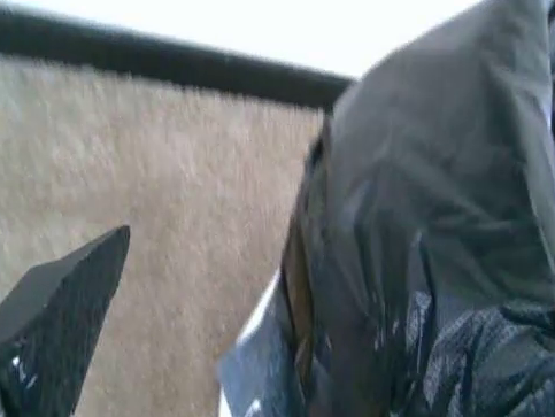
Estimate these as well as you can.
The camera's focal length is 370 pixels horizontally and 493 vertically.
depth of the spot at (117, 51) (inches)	16.3
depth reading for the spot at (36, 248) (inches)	13.1
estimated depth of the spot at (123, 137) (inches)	16.2
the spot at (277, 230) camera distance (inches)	17.6
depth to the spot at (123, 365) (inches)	12.9
